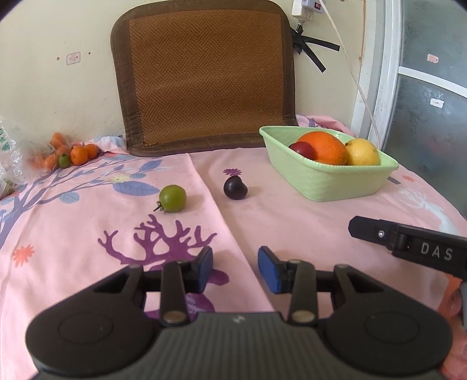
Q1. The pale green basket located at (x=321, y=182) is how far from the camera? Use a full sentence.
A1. Seen from the camera, the pale green basket located at (x=321, y=182) lies at a depth of 8.8 inches.

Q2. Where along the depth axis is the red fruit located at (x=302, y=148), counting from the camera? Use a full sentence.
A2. The red fruit located at (x=302, y=148) lies at roughly 9.5 inches from the camera.

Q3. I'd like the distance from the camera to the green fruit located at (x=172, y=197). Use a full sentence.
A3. From the viewpoint of this photo, the green fruit located at (x=172, y=197) is 8.1 inches away.

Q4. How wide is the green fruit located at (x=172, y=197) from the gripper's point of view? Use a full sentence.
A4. From the image, the width of the green fruit located at (x=172, y=197) is estimated at 1.1 inches.

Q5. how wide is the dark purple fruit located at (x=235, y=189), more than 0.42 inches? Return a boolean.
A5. True

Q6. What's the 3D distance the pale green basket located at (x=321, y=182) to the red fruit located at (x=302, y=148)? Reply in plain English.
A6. Straight-line distance, the pale green basket located at (x=321, y=182) to the red fruit located at (x=302, y=148): 1.9 inches.

